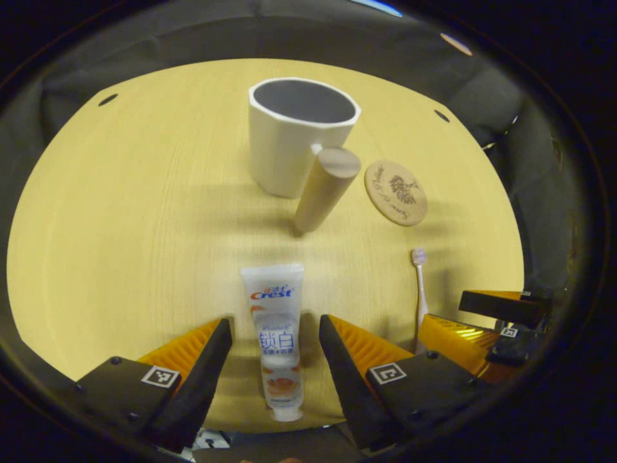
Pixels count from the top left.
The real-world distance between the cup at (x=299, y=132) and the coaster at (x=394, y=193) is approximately 0.153 meters.
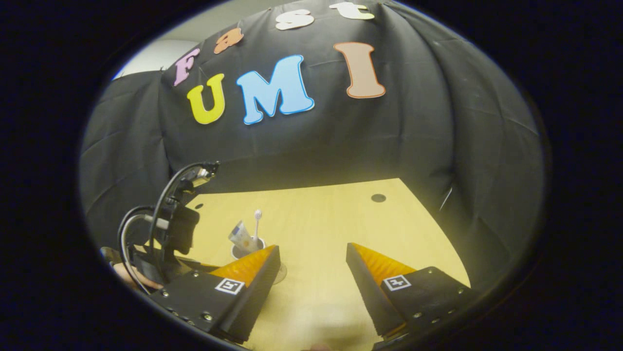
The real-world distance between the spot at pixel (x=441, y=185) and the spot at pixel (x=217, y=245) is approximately 0.956 meters.
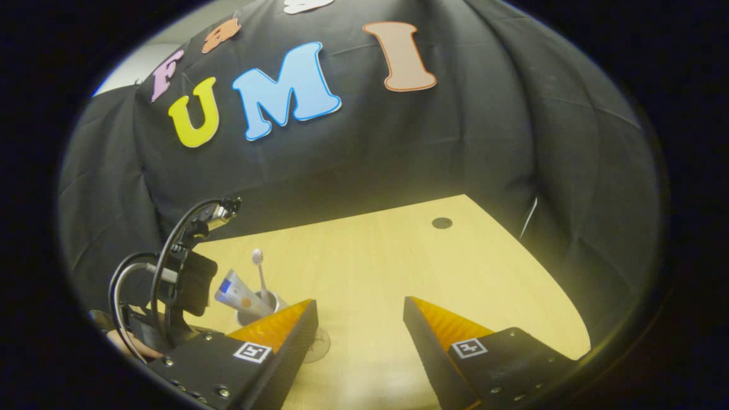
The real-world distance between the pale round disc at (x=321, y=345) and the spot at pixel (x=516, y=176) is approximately 0.752 meters.
